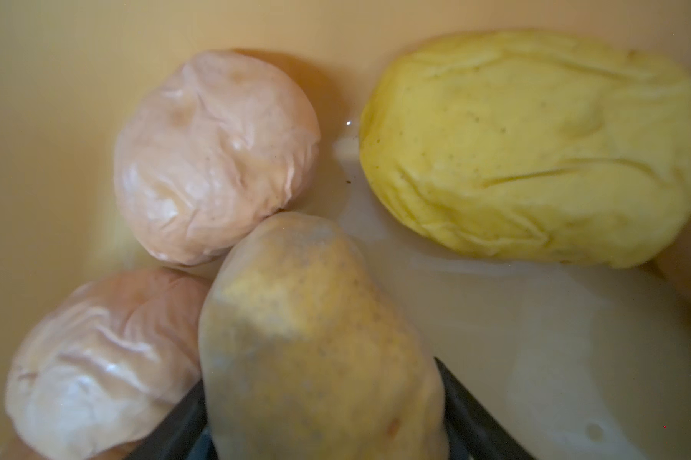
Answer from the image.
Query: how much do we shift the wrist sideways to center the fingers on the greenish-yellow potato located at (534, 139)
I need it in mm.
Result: 44 millimeters right
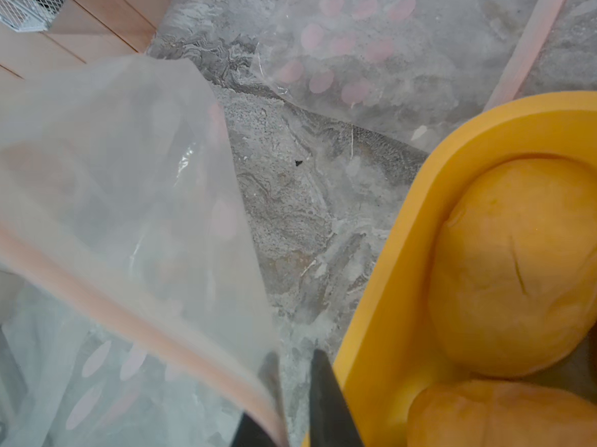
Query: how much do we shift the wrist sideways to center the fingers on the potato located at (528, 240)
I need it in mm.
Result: 84 millimeters right
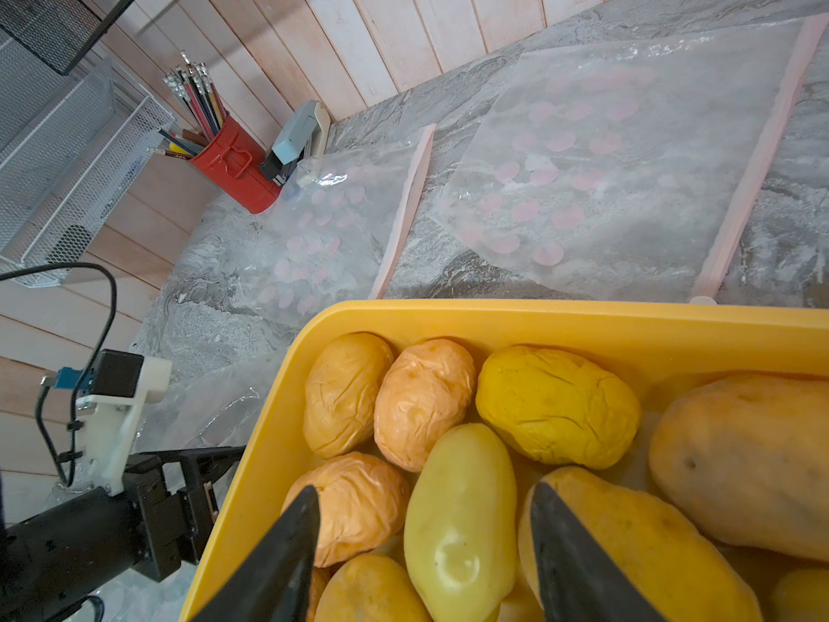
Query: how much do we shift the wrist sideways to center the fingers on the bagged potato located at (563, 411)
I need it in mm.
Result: 69 millimeters right
